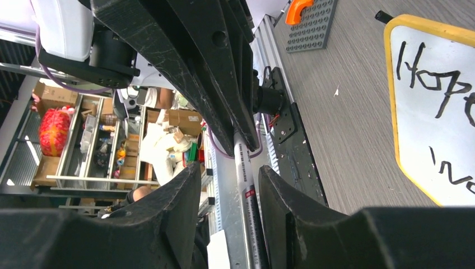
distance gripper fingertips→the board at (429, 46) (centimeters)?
About 14.7 centimeters from the board at (429, 46).
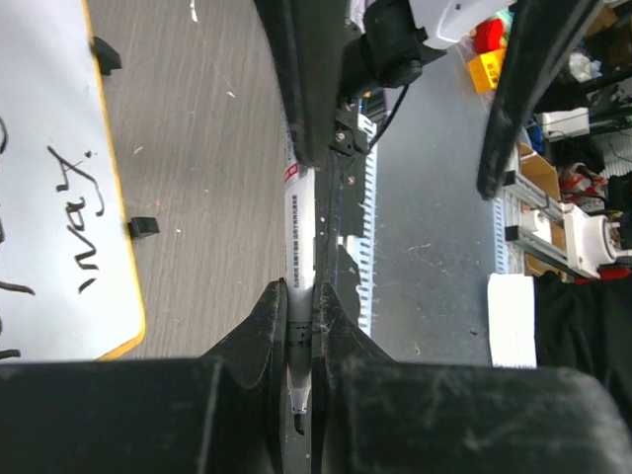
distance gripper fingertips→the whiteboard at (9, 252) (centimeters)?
About 12.9 centimeters from the whiteboard at (9, 252).
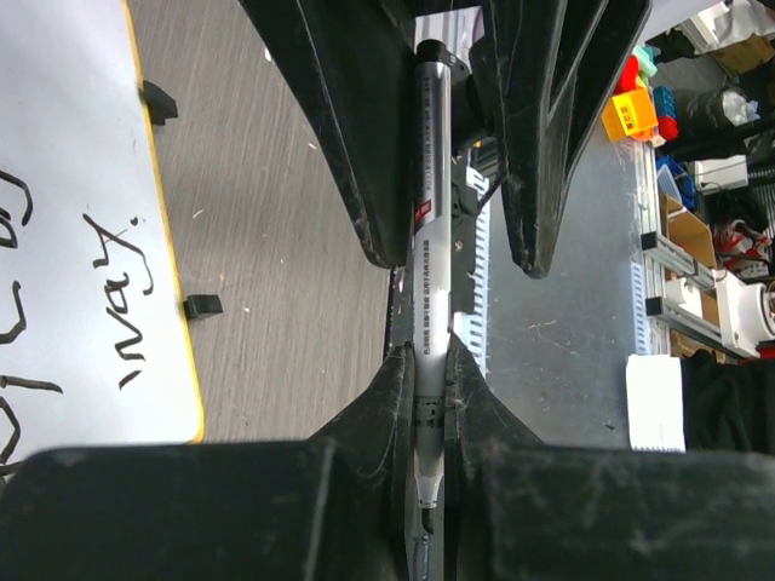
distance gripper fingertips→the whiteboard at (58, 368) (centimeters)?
About 15.1 centimeters from the whiteboard at (58, 368).
